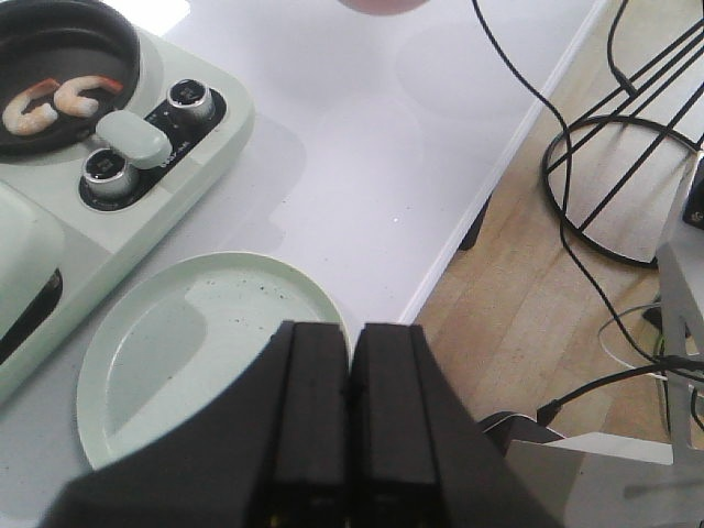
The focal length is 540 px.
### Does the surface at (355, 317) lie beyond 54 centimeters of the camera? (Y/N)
N.

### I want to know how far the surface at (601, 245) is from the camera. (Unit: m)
About 1.332 meters.

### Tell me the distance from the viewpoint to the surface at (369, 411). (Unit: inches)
About 3.3 inches.

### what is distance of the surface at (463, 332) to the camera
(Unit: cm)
About 123.7 centimeters.

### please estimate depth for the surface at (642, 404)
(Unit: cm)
About 116.3 centimeters.

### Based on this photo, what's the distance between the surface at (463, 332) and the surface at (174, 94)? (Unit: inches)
About 38.1 inches.

